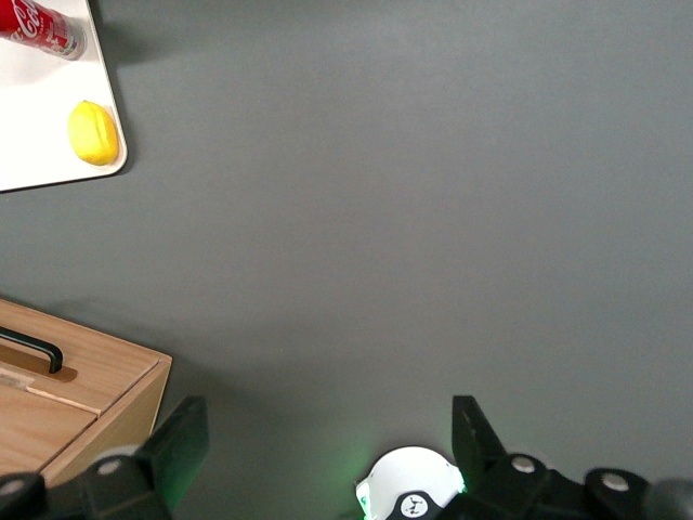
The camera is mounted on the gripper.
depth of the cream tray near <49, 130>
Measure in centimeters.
57.8
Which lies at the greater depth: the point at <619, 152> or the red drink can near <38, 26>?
point at <619, 152>
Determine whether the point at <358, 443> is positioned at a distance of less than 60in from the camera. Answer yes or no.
yes
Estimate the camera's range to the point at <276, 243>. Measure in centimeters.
62.3
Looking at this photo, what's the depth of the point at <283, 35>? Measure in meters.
0.555
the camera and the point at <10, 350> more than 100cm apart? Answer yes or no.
no
